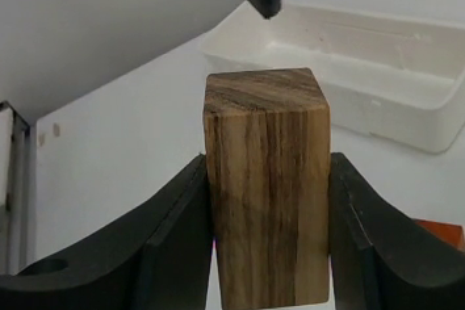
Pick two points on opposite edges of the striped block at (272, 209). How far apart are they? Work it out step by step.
True size ≈ 6.5 cm
Edge pixels: (263, 71), (279, 306)
Apparent size = √((279 - 263)² + (306 - 71)²) = 236 px
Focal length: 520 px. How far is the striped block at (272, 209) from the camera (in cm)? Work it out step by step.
Depth = focal length × true size / apparent size = 520 × 6.5 / 236 = 14.3 cm
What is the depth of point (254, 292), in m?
0.141
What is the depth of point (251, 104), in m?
0.126
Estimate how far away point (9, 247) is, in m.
0.505
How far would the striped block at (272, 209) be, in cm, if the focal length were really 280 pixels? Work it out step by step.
Depth = focal length × true size / apparent size = 280 × 6.5 / 236 = 7.7 cm
